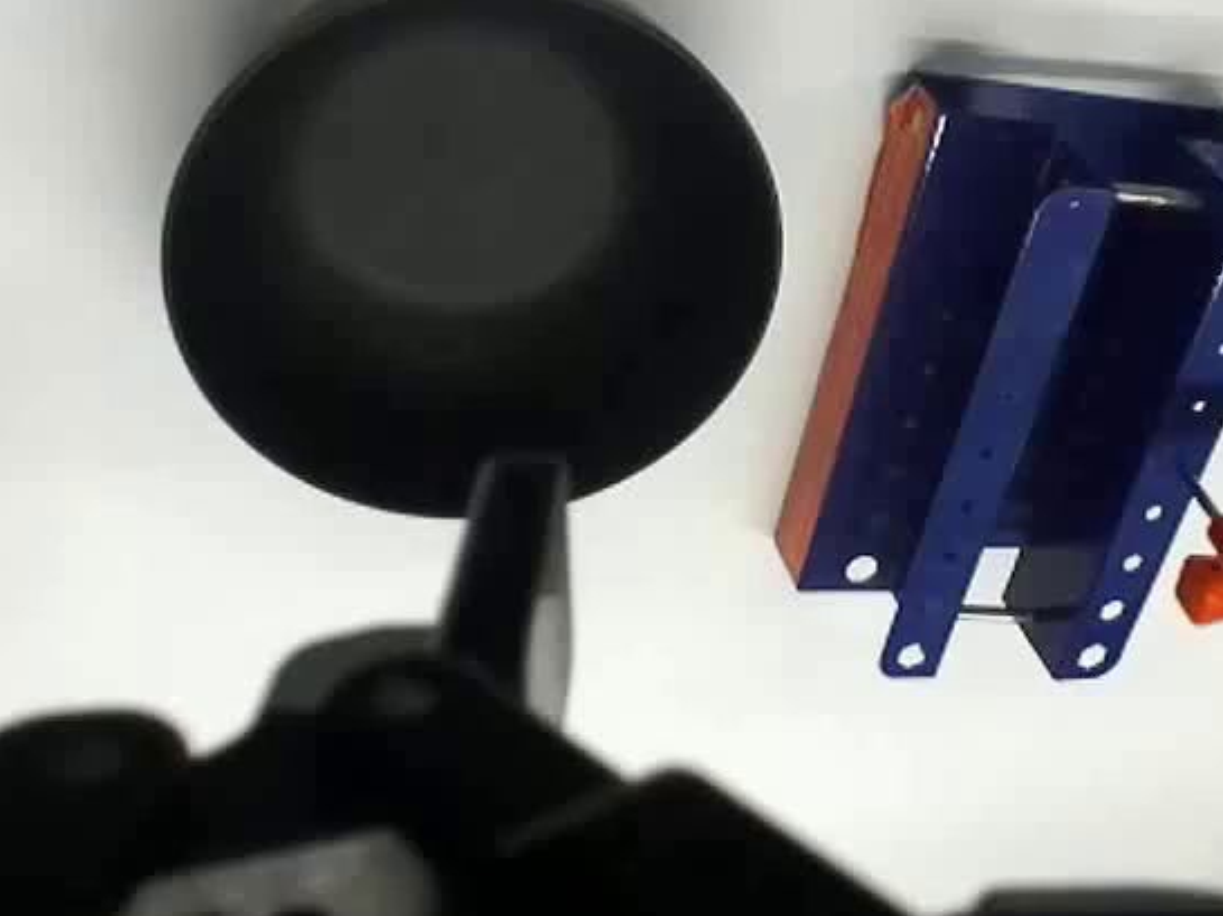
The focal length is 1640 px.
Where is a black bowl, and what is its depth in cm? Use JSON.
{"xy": [471, 242], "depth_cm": 54.9}
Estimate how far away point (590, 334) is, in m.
0.571
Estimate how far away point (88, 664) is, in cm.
61.3
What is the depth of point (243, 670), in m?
0.629
